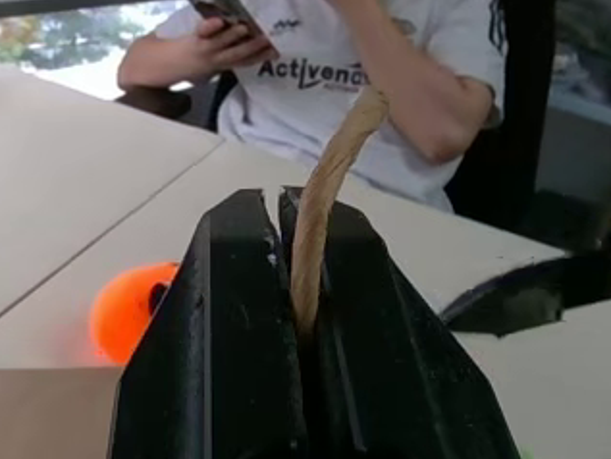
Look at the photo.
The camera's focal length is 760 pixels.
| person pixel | (369, 72) |
